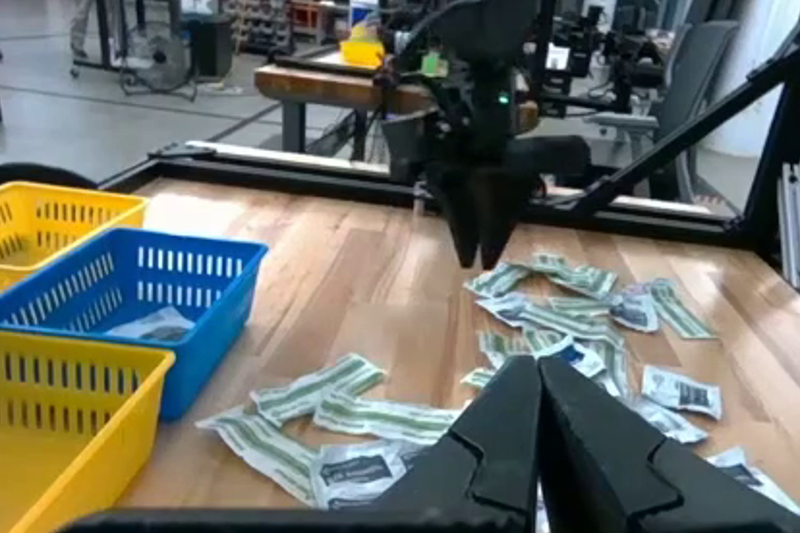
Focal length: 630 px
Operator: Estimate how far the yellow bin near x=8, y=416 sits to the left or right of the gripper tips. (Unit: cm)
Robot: left: 25.4
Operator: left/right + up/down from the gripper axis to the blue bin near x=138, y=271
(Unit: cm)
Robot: left: 25.9, then down: 8.7
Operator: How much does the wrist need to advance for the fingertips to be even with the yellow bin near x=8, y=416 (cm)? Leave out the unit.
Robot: 18.1
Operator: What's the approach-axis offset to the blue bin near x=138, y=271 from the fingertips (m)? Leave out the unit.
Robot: 0.331
